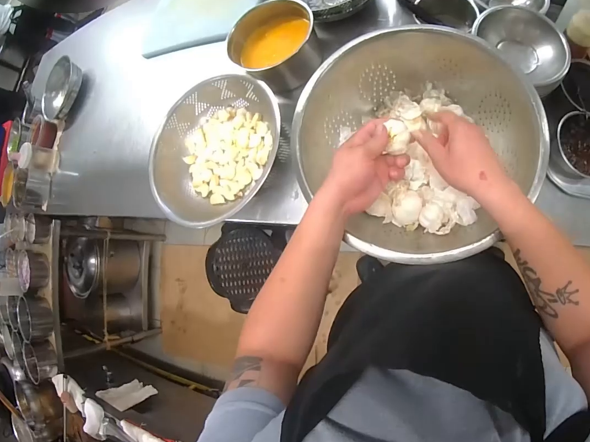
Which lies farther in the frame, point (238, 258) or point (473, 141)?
point (238, 258)

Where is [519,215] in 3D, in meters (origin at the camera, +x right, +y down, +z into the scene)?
(0.245, -0.010, 0.316)

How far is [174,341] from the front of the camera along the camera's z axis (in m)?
1.675

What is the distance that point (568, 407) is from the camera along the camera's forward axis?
0.518 ft

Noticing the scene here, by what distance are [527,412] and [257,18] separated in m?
0.716

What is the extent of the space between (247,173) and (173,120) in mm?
213

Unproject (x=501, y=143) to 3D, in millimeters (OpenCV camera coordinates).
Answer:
(326, -134, 466)

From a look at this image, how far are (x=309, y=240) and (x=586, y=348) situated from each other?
0.341m

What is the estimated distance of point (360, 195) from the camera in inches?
16.35

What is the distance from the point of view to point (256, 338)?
38.7 centimetres

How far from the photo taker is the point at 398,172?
1.416 feet

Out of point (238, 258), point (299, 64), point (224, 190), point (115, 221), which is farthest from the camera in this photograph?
point (115, 221)

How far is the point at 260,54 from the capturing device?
62.4 centimetres

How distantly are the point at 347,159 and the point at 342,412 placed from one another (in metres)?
0.285

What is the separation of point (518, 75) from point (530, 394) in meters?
0.442

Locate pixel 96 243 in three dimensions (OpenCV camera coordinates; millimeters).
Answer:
(-899, 78, 1321)

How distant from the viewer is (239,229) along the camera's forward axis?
108.5 cm

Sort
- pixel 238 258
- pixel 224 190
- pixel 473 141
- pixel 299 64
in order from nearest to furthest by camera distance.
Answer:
pixel 473 141
pixel 299 64
pixel 224 190
pixel 238 258

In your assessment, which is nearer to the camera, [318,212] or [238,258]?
[318,212]

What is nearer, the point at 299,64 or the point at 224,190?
the point at 299,64

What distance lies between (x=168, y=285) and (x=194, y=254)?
0.796 ft

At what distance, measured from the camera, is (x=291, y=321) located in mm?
389

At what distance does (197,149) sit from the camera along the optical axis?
0.699m
